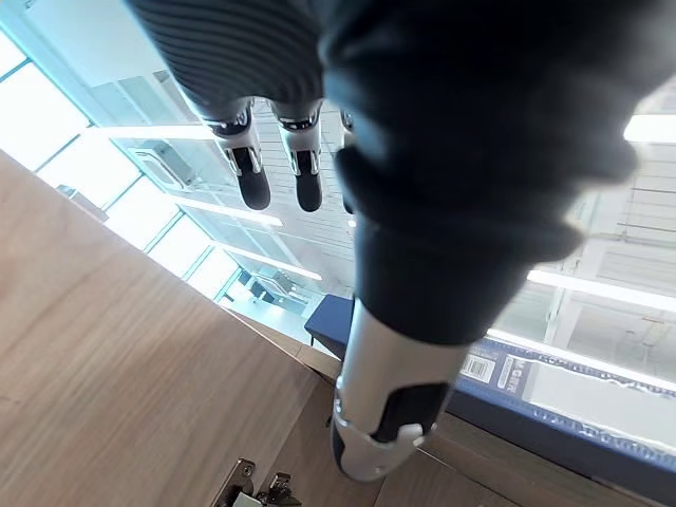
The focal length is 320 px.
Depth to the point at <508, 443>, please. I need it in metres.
0.248 metres

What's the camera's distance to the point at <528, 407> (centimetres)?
20.2 centimetres

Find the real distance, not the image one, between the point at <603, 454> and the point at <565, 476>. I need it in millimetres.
63 millimetres

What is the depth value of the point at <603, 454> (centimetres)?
18.5 centimetres

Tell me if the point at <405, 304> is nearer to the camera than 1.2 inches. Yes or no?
no

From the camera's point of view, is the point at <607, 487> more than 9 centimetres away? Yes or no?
yes

